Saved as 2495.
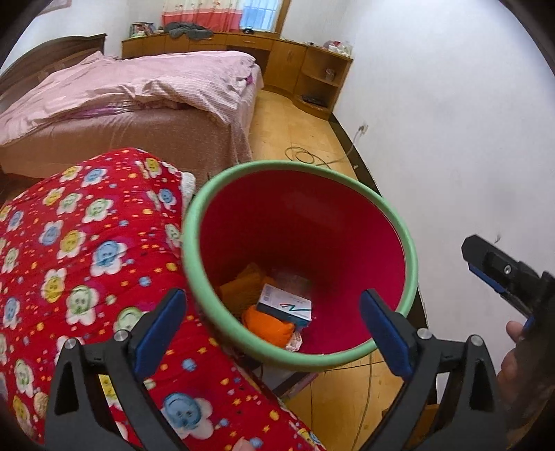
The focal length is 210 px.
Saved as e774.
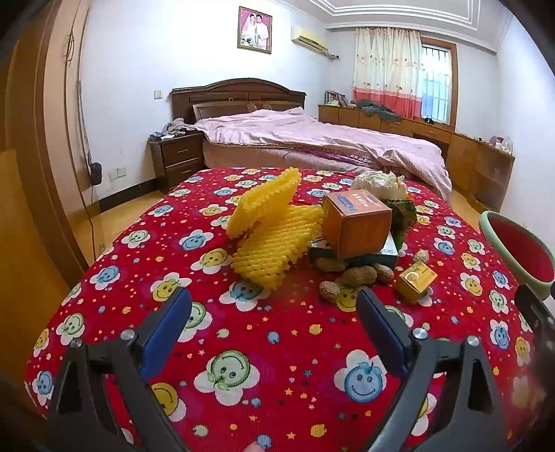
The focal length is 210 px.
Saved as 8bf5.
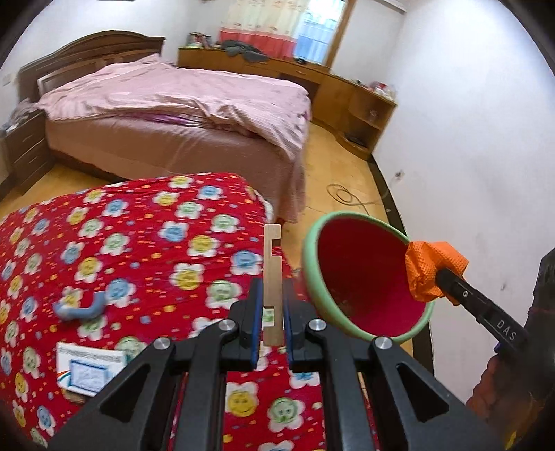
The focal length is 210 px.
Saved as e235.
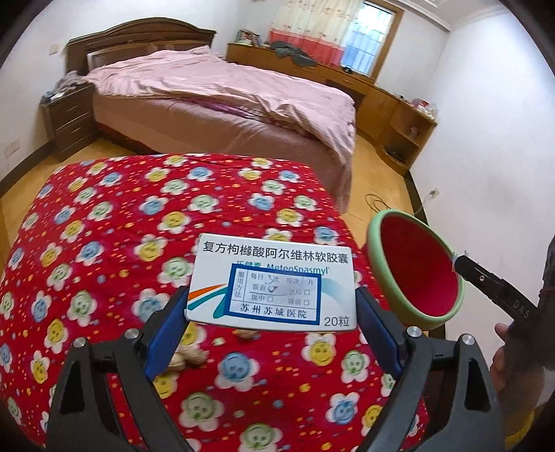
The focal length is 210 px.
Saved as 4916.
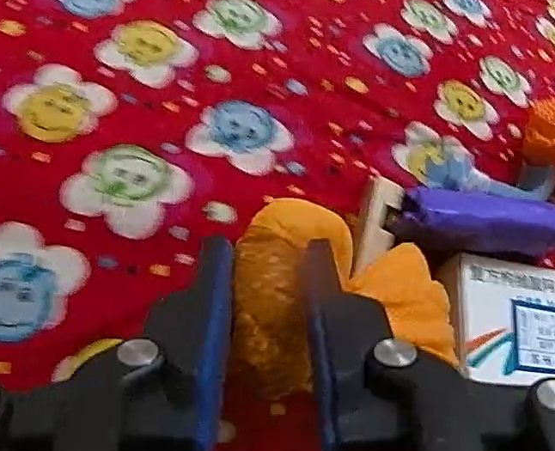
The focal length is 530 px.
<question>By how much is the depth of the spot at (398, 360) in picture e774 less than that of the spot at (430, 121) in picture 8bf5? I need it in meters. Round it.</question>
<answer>1.09 m.</answer>
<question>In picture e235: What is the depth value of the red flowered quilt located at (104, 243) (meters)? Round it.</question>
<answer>0.20 m.</answer>
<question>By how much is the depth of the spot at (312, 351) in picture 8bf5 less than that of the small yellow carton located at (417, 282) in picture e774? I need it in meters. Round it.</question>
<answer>0.09 m.</answer>
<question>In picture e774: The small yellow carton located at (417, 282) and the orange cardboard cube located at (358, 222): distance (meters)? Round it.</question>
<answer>0.08 m.</answer>
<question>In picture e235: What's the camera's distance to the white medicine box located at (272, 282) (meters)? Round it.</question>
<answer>0.11 m.</answer>
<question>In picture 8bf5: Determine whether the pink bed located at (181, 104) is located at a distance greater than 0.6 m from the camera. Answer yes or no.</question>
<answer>Yes.</answer>
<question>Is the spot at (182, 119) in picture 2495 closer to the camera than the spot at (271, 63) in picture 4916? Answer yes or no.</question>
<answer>No.</answer>
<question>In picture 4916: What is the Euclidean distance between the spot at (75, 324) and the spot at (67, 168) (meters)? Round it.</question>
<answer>0.06 m.</answer>
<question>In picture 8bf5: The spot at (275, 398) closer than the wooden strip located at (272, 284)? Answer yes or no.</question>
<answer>No.</answer>
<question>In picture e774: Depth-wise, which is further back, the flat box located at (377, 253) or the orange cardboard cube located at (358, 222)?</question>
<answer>The flat box.</answer>
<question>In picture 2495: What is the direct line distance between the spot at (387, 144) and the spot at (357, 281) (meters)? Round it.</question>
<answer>1.21 m.</answer>
